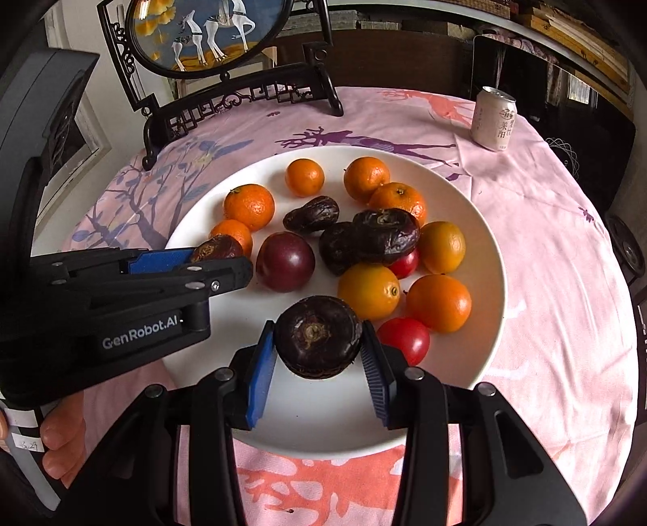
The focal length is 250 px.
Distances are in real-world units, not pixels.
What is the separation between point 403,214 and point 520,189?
19.9 centimetres

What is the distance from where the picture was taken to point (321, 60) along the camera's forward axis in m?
0.336

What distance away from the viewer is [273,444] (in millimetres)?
94

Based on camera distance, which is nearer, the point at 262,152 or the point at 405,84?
the point at 262,152

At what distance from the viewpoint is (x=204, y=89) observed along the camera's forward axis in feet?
1.125

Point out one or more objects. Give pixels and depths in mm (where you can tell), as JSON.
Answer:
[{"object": "black carved wooden stand", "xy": [242, 96], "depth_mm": 375}, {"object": "pink tablecloth", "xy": [566, 259]}]

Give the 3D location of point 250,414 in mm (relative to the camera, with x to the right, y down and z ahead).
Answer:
(-22, 47, 65)

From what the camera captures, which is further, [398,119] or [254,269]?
[398,119]

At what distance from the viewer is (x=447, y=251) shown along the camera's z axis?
0.147 m

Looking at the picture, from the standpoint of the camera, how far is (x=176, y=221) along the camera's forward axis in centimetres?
25.0

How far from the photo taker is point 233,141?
1.133 ft

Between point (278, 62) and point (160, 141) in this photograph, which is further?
point (278, 62)

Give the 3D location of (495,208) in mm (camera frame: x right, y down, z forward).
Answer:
(176, -56, 200)

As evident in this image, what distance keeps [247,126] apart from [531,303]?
470 mm

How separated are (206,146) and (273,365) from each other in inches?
15.16

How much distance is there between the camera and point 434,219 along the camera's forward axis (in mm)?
187

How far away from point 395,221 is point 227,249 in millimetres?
101

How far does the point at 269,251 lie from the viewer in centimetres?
15.3
